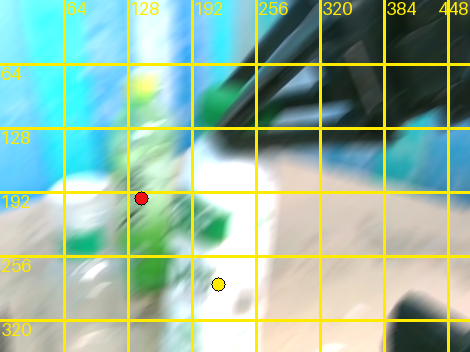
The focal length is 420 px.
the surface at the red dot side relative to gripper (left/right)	Left.
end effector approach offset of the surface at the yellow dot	4.6 inches.
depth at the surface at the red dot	15.7 inches.
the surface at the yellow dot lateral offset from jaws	0.5 inches right.
